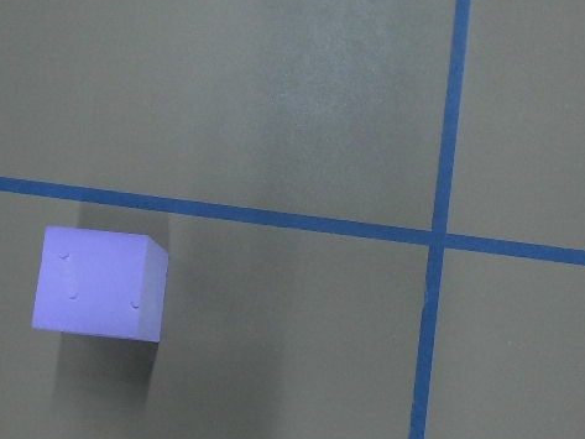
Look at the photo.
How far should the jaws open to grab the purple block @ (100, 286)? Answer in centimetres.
about 8.0cm

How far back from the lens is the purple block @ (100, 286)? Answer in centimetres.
about 32.9cm

